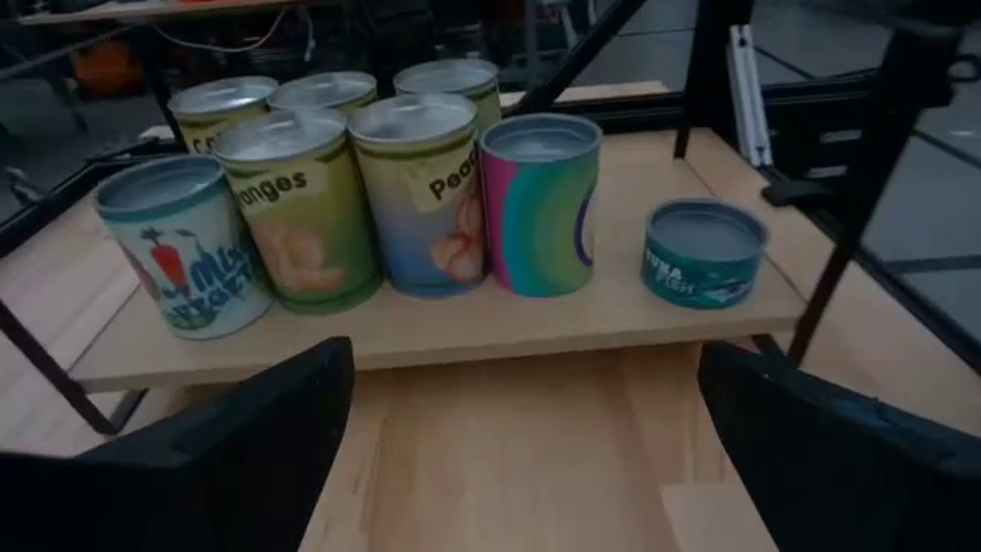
- What's nearer the fingertips, the taller can at pixel (x=414, y=131) or the low teal tin at pixel (x=707, y=236)?
- the taller can
